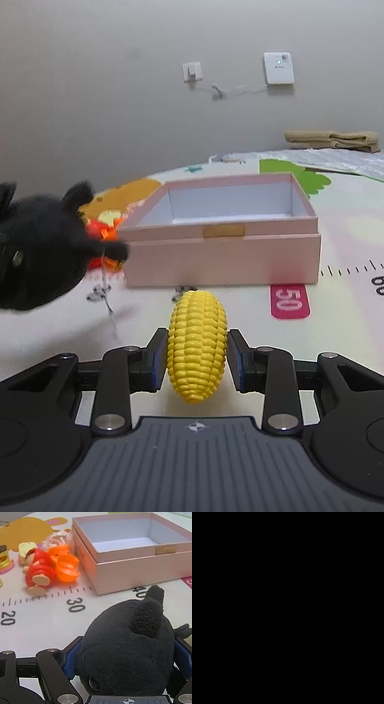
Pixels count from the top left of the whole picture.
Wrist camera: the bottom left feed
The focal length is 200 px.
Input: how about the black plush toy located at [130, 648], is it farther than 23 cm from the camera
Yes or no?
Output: no
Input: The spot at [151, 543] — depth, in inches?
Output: approximately 17.5 in
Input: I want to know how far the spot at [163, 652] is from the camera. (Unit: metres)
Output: approximately 0.102 m
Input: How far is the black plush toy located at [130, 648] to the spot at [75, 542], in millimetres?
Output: approximately 305 mm
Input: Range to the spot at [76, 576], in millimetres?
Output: approximately 312 mm
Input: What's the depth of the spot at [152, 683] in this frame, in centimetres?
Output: approximately 9.4 cm
